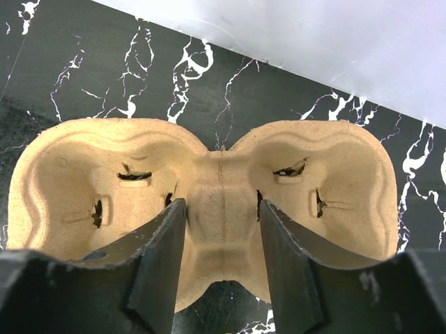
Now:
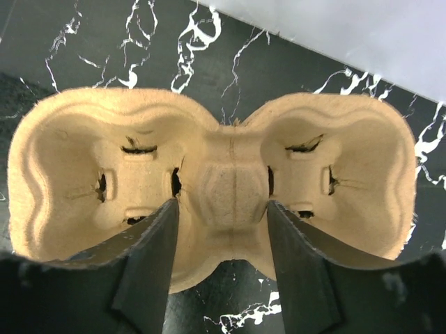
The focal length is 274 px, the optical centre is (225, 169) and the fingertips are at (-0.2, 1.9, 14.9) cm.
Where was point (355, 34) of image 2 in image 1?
[338, 61]
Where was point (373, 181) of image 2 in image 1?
[357, 202]
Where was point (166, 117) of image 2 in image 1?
[159, 144]
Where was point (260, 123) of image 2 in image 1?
[246, 147]
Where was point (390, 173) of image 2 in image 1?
[372, 193]
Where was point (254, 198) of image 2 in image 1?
[242, 219]
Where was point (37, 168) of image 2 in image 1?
[36, 193]
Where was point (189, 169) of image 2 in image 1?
[182, 194]
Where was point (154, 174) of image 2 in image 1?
[148, 199]
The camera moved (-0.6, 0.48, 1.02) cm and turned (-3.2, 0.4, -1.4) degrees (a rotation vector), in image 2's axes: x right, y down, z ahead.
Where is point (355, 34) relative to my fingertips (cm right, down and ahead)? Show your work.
Match in image 1: (338, 61)
Lens distortion: small
With the camera's turn undone = (338, 61) rotated by (3.2, -0.4, 1.4) degrees = (341, 46)
Parallax in x = 341 - 355 = -14 px
Pixels from centre = 341 - 225 = 116 px
Depth = (focal length * move right - pixels from centre * move ahead) / parallax = (274 * (-0.6) - 116 * 1.02) / (-14) = (-164.4 - 118.32) / (-14) = -282.72 / (-14) = 20.2 cm
Right of the camera: about 9.7 cm
Down from the camera: about -10.2 cm
Offset = (right, down, depth) - fingertips = (9.7, -10.2, 20.2) - (-0.2, 1.9, 14.9) = (9.9, -12.1, 5.3) cm
Between the fingers? no
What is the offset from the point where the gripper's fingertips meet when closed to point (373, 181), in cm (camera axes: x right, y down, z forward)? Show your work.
Match in image 1: (357, 202)
Lens distortion: small
With the camera's turn undone = (357, 202) rotated by (3.2, -0.4, 1.4) degrees = (353, 190)
Parallax in x = 353 - 373 = -20 px
Pixels from centre = 353 - 225 = 128 px
Depth = (focal length * move right - pixels from centre * move ahead) / parallax = (274 * (-0.6) - 128 * 1.02) / (-20) = (-164.4 - 130.56) / (-20) = -294.96 / (-20) = 14.7 cm
Right of the camera = (x - centre x) * depth / focal length = (373 - 225) * 14.7 / 274 = 7.9 cm
Down from the camera = (y - centre y) * depth / focal length = (181 - 169) * 14.7 / 274 = 0.6 cm
Offset = (right, down, depth) - fingertips = (7.9, 0.6, 14.7) - (-0.2, 1.9, 14.9) = (8.1, -1.3, -0.2) cm
Between the fingers? no
